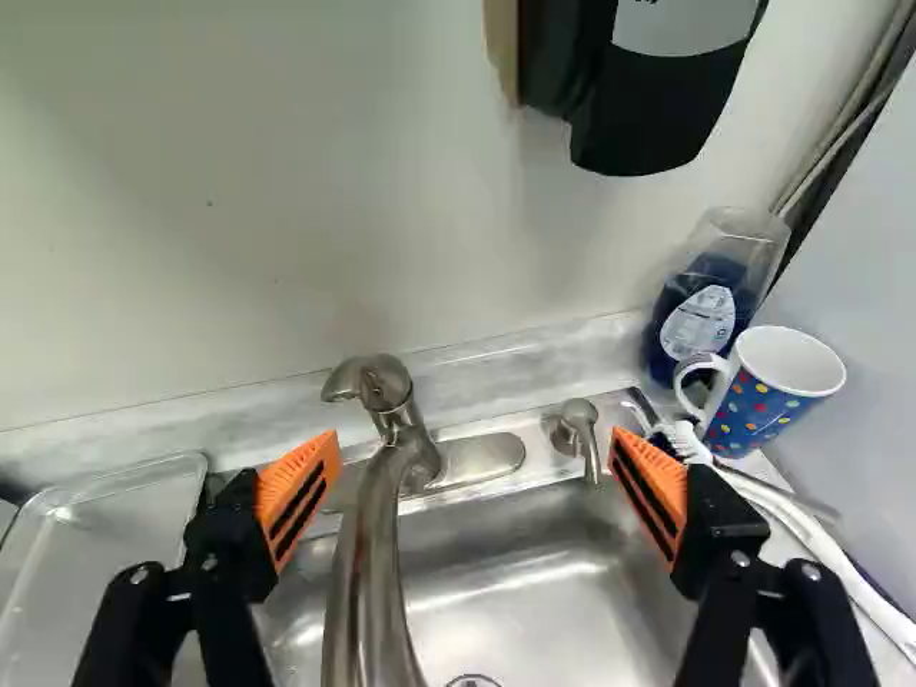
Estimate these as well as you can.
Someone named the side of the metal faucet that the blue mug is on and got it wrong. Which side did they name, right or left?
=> left
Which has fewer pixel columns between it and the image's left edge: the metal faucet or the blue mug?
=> the metal faucet
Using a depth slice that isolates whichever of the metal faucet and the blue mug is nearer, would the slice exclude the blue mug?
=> yes
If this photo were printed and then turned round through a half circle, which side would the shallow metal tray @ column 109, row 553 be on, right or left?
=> right
